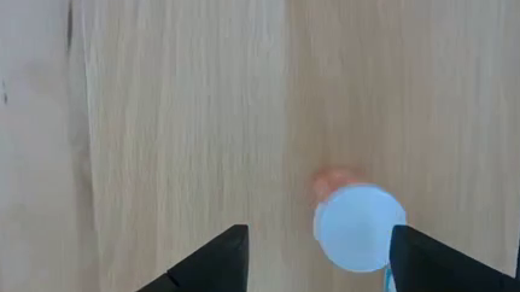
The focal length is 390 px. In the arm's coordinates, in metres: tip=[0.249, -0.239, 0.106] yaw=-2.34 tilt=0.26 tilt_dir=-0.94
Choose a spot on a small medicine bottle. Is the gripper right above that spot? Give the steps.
Small medicine bottle: pixel (358, 228)
Where the gripper would land: (316, 242)
Error right in the picture ≈ 0.013 m
Error up in the picture ≈ 0.004 m
Picture right, in the arm's axes = (cos(yaw), sin(yaw)) = (cos(-2.34), sin(-2.34)) = (-0.696, -0.718)
Picture up, in the arm's axes = (-sin(yaw), cos(yaw)) = (0.718, -0.696)
Move = error right × picture right + error up × picture up = 0.013 × (-0.696, -0.718) + 0.004 × (0.718, -0.696) = (-0.006, -0.012) m
Goal = tip + move = (0.249, -0.239) + (-0.006, -0.012) = (0.243, -0.251) m
Distance to move = √((-0.006)² + (-0.012)²) = 0.013 m
Lined up (within 0.02 m)? 0.013 < 0.02, so yes
